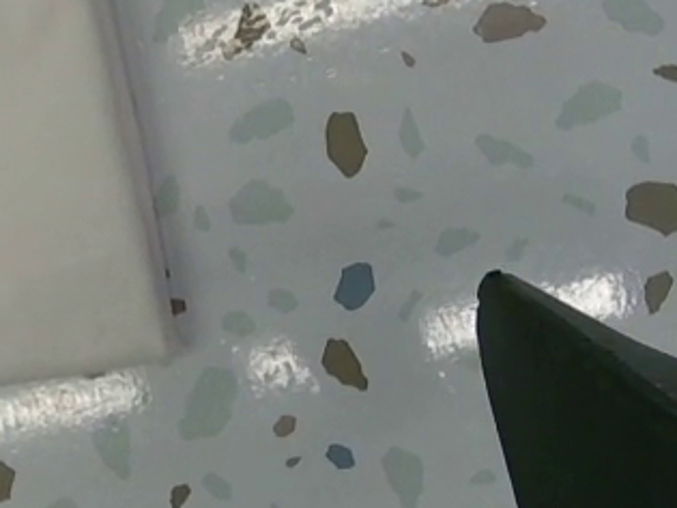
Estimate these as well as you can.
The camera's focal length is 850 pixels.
As far as I can tell, the point at [675, 100] is 0.267 m from the camera.
As far as I can tell, the point at [246, 261] is 0.274 m from the camera.
As far as I can tell, the point at [392, 491] is 0.286 m from the camera.
As far as I can tell, the point at [639, 360] is 0.107 m from the camera.
As far as I can tell, the point at [366, 453] is 0.284 m from the camera.
As far as I can tell, the point at [671, 158] is 0.270 m from the camera.
Seen from the camera, the point at [512, 287] lies at a depth of 0.139 m.
